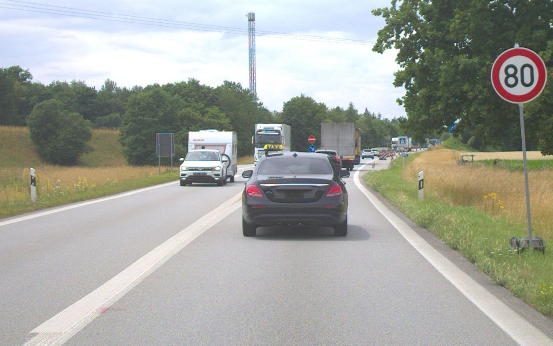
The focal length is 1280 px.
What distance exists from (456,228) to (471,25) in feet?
55.4

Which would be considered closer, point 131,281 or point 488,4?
point 131,281

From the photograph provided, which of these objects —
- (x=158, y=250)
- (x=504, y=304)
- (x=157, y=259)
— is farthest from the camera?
(x=158, y=250)

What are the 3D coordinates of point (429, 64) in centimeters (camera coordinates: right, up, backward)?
(489, 345, -4080)

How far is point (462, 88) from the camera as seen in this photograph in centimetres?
3824

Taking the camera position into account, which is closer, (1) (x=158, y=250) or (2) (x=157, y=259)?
(2) (x=157, y=259)

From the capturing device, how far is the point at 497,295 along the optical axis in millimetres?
13497

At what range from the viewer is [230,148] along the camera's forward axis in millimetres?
57637

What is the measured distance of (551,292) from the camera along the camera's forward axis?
1228 centimetres

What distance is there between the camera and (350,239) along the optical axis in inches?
844

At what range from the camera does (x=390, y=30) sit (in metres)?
40.2

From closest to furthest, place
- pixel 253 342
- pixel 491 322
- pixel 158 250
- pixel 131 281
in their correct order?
pixel 253 342, pixel 491 322, pixel 131 281, pixel 158 250

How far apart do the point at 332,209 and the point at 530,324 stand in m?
9.20

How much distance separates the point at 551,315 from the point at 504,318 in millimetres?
609

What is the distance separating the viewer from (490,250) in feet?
57.9

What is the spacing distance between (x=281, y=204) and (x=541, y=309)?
343 inches

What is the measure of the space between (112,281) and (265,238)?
24.1 feet

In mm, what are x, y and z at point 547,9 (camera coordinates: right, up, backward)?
(8137, 4892, -38231)

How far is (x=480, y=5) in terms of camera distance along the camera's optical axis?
38.8 meters

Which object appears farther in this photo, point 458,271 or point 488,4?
point 488,4

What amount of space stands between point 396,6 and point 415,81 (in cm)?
491

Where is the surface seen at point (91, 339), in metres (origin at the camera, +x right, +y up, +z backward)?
(-1.47, -1.31, -10.17)

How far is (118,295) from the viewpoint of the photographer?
524 inches
